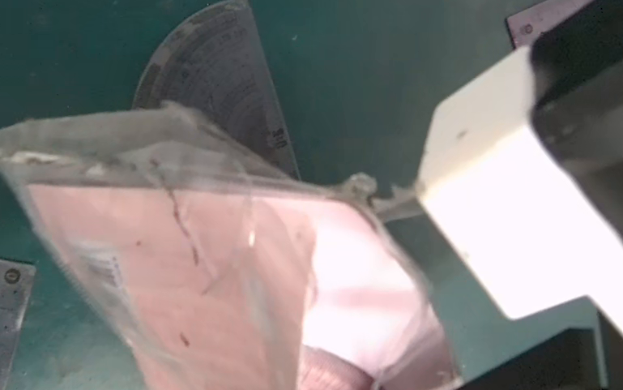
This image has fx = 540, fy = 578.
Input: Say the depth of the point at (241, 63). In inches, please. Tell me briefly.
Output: Estimated at 7.4 in.
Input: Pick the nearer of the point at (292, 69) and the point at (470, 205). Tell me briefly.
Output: The point at (470, 205) is closer to the camera.
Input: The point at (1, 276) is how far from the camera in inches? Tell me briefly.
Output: Maybe 6.3 in.
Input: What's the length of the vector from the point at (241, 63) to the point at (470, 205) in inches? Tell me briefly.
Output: Looks like 5.0 in.
